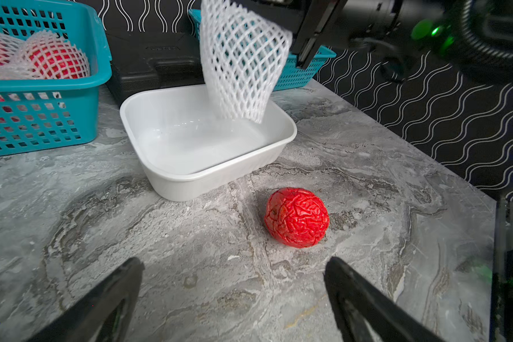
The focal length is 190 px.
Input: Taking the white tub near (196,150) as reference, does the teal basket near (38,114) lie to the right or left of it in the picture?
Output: Left.
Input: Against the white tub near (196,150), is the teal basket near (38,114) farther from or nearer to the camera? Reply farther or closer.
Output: Closer.
